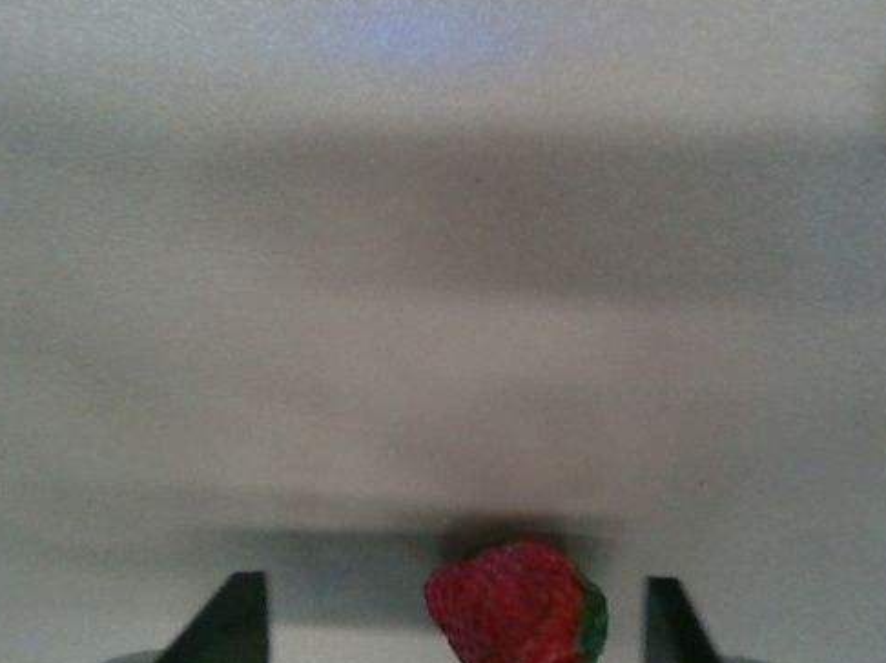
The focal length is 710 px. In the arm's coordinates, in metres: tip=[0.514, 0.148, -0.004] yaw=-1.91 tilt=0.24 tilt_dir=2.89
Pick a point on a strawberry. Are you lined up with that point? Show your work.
Strawberry: at (518, 614)
Where the gripper would land: (463, 596)
Gap right in the image ≈ 0.012 m
Gap up in the image ≈ 0.012 m, after correcting for the viewing angle (in raw pixels, the point is below the landing spot)
Image right, in the arm's axes = (cos(yaw), sin(yaw)) = (cos(-1.91), sin(-1.91)) = (-0.333, -0.943)
Image up, in the arm's axes = (-sin(yaw), cos(yaw)) = (0.943, -0.333)
Move = gap right * image right + gap up * image up = 0.012 * (-0.333, -0.943) + 0.012 * (0.943, -0.333) = (0.007, -0.015) m
Goal = tip + move = (0.514, 0.148) + (0.007, -0.015) = (0.521, 0.133) m
Length of the move = sqrt(0.007^2 + (-0.015)^2) = 0.017 m
Lined up (within 0.02 m)? 0.017 < 0.02, so yes
